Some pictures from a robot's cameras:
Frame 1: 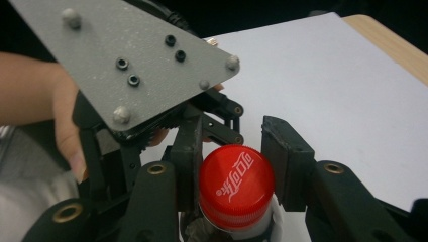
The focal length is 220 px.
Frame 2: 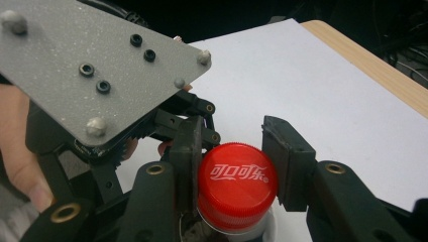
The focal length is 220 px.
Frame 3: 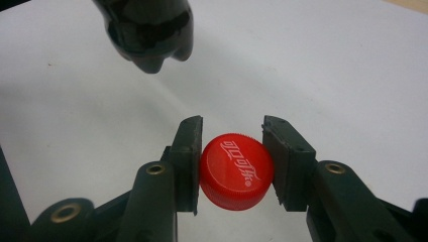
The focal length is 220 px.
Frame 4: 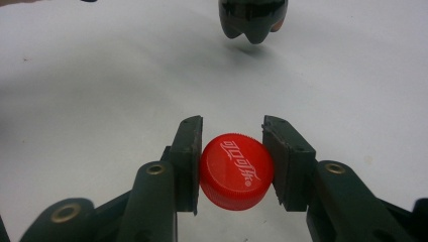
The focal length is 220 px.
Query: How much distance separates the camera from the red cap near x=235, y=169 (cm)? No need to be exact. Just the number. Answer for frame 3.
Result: 8
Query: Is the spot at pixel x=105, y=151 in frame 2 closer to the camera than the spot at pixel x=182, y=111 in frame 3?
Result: Yep.
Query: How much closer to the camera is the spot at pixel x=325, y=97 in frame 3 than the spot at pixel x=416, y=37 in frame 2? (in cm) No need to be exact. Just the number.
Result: 122
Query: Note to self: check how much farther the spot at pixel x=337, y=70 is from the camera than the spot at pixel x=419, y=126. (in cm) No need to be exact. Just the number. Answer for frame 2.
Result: 9
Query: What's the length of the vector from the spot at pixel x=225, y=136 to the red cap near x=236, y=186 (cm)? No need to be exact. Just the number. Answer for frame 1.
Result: 7
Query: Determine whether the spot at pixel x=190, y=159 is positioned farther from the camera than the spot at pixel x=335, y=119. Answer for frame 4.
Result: Nope.
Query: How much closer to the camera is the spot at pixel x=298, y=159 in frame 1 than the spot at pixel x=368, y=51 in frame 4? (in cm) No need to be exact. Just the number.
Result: 15
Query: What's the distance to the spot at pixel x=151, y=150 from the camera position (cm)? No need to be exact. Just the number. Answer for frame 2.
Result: 32
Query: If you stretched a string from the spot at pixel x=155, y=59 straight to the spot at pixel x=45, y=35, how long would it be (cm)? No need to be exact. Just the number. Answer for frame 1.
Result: 4
